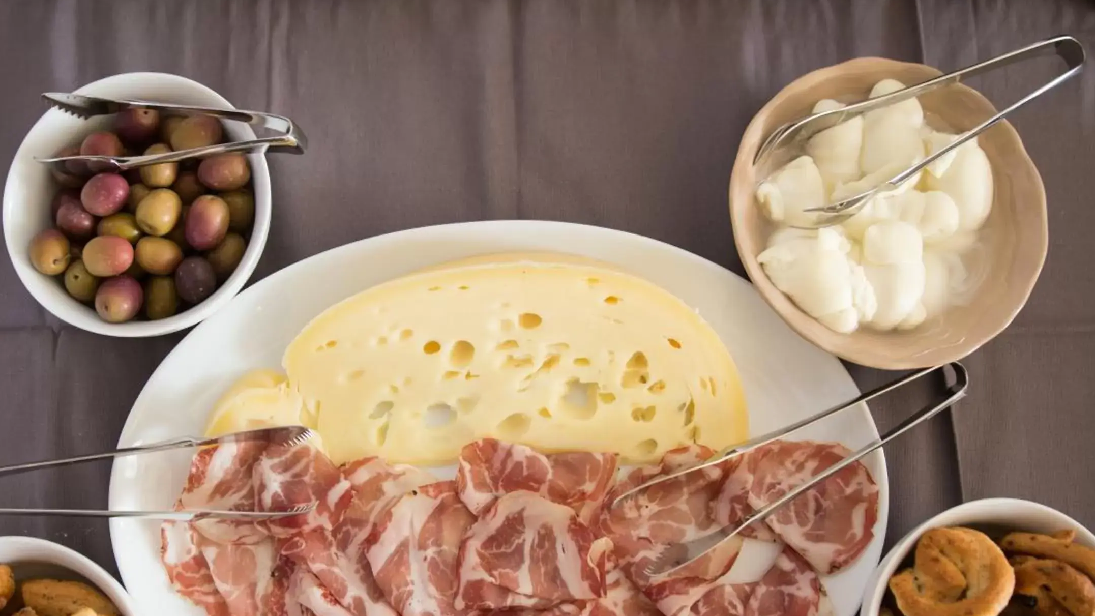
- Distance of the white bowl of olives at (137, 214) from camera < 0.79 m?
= Yes.
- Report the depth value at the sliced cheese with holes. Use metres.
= 0.553
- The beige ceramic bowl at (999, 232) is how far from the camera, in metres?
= 0.553
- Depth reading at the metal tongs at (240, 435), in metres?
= 0.537
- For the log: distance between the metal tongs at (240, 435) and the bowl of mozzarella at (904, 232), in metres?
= 0.330
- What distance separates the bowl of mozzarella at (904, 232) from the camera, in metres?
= 0.531
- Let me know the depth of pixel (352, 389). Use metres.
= 0.552
